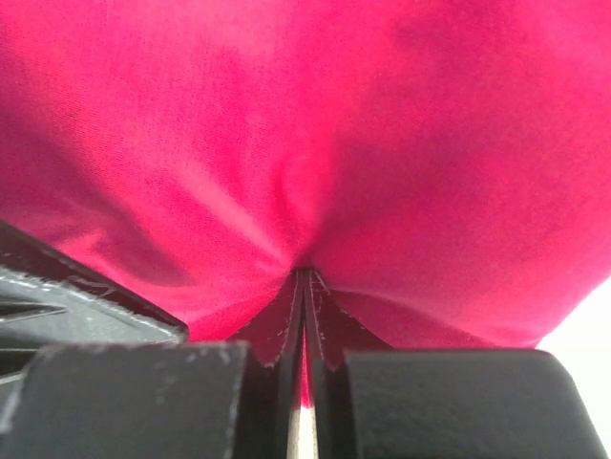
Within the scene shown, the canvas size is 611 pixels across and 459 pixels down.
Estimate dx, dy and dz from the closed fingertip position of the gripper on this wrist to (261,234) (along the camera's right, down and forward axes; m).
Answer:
(-0.017, -0.018, 0.002)

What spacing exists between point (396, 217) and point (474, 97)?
44mm

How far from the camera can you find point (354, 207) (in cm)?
13.7

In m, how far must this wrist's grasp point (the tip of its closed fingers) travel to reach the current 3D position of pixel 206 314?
0.05

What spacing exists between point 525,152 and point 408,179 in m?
0.04

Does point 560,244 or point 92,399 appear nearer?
point 92,399

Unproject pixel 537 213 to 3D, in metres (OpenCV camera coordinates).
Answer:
(0.070, -0.006, 0.113)

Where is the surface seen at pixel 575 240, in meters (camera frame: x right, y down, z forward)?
(0.081, 0.002, 0.112)

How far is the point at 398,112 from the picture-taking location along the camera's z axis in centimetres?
11.9

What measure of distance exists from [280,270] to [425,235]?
62 millimetres

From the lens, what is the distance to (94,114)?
0.438 feet

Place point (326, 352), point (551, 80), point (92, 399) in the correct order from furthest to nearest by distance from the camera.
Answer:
point (551, 80) > point (326, 352) > point (92, 399)

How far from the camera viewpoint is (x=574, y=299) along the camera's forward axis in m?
0.12

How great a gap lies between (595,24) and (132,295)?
152 millimetres

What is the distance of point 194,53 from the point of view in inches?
4.90

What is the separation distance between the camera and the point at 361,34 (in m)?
0.12

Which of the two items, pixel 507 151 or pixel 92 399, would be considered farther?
pixel 507 151

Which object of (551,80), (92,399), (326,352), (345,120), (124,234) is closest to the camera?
(92,399)

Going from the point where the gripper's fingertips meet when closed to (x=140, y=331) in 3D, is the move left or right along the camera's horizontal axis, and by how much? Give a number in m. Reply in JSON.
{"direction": "left", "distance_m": 0.055}

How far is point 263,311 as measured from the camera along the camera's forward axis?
100mm

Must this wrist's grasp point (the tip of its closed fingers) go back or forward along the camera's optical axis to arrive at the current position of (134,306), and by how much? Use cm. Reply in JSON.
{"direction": "back", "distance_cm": 2.7}

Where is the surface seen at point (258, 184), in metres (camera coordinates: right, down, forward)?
(-0.018, -0.019, 0.142)

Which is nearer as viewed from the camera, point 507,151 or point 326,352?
point 326,352

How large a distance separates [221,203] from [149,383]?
0.387 ft

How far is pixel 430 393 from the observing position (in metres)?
0.03

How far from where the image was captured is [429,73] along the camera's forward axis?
0.11 meters
